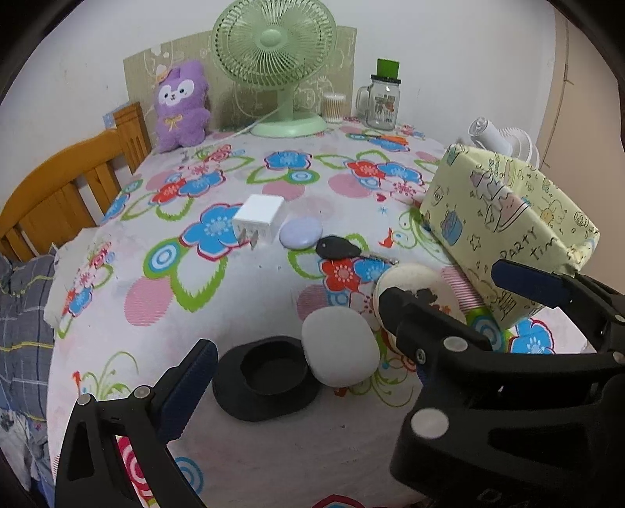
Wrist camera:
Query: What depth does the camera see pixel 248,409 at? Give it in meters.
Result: 0.125
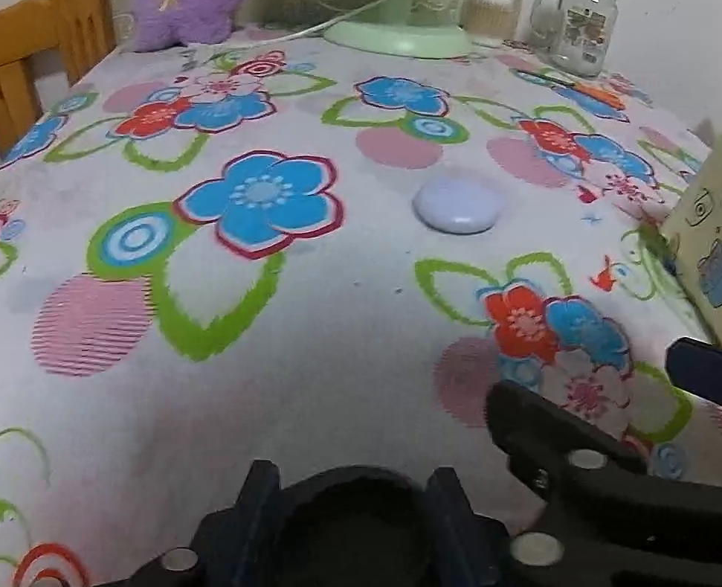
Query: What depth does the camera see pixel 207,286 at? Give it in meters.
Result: 0.179
